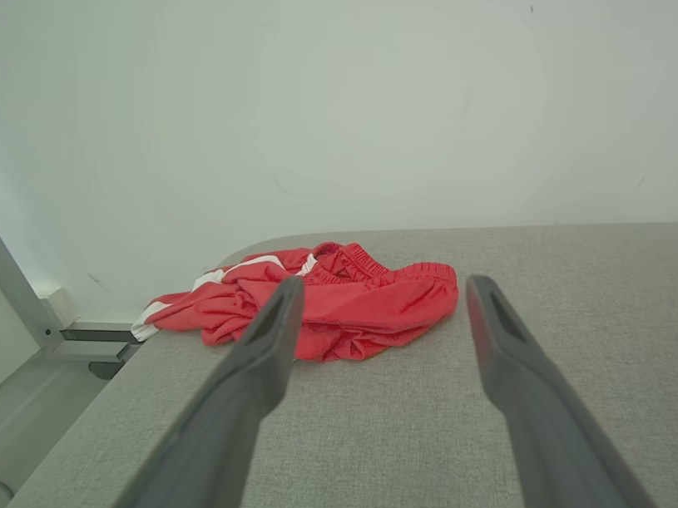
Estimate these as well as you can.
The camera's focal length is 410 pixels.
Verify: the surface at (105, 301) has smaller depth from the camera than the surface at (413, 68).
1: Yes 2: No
2
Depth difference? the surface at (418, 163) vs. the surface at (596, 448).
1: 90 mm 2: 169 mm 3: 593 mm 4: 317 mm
3
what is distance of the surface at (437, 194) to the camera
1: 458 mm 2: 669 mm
2
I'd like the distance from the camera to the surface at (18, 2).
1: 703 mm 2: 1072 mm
1
